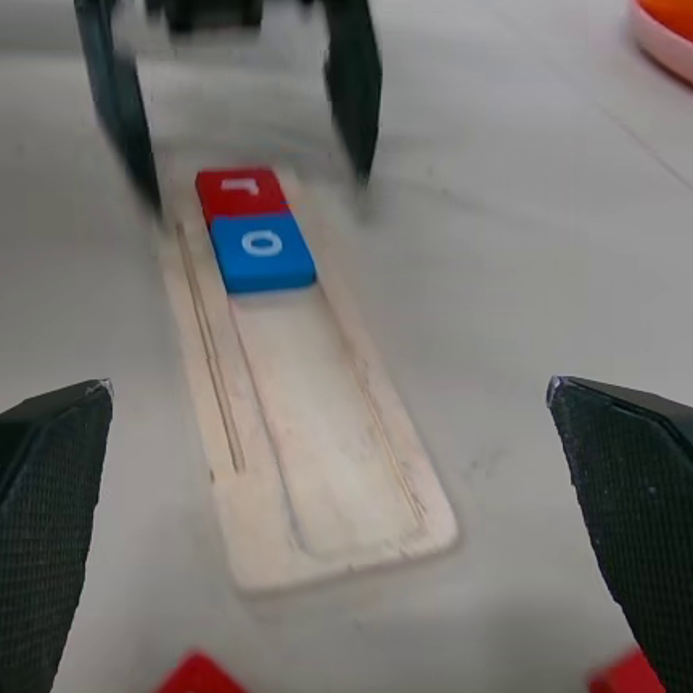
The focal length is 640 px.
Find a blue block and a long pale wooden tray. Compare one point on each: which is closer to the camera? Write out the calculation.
Blue block: at (264, 256), depth ≈ 21.7 cm
Long pale wooden tray: at (328, 492), depth ≈ 16.6 cm
Depths: 16.6 < 21.7
Closer: long pale wooden tray
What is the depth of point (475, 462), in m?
0.179
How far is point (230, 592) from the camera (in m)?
0.147
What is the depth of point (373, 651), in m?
0.142
